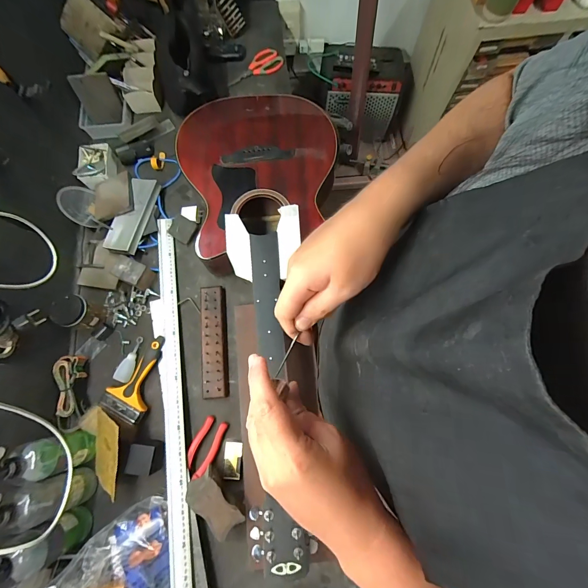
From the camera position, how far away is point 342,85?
1.11 m

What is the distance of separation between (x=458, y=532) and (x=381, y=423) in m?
0.09

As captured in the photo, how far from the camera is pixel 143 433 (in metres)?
0.65

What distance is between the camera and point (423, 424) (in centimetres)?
22.7

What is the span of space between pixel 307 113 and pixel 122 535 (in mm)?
969

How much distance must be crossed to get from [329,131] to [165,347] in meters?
0.62

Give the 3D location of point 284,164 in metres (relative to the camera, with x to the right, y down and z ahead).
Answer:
(-0.022, -0.291, 0.688)

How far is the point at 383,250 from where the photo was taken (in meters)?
0.28

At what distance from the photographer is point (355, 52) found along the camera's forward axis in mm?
1095

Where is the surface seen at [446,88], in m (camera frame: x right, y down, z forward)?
(0.490, -0.660, 0.980)

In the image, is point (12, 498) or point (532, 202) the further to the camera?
point (12, 498)

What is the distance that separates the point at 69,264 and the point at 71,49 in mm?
605

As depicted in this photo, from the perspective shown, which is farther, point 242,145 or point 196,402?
point 242,145

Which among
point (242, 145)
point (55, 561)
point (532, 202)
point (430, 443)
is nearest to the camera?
point (532, 202)

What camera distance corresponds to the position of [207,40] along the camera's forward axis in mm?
945

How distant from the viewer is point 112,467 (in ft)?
1.91

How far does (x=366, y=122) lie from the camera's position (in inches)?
46.94

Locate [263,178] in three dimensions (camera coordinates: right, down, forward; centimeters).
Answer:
(-6.7, -25.7, 67.7)

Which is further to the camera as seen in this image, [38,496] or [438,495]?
[38,496]

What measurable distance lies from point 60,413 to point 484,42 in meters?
1.36

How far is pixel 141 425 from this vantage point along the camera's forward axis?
0.65m

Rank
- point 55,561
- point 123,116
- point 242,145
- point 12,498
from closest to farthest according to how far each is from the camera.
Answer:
point 12,498, point 55,561, point 242,145, point 123,116

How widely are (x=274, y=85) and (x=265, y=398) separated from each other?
101.5 cm
